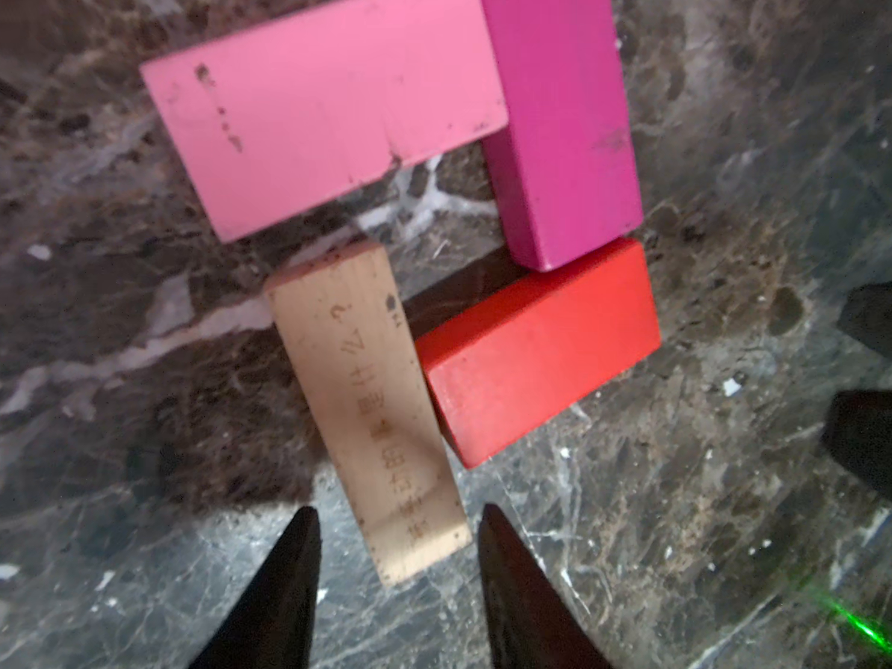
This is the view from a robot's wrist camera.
The gripper should point straight at the tan block near (359,384). How far must it move in each in-plane direction? Report lengths in millimeters. Answer in JSON. Use signs: + is right and down.
=> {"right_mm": -8, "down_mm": -34}
How far in the gripper's pointing direction does the tan block near (359,384) lie beyond the fingertips? Report lengths in millimeters. Answer in JSON.
=> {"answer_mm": 6}
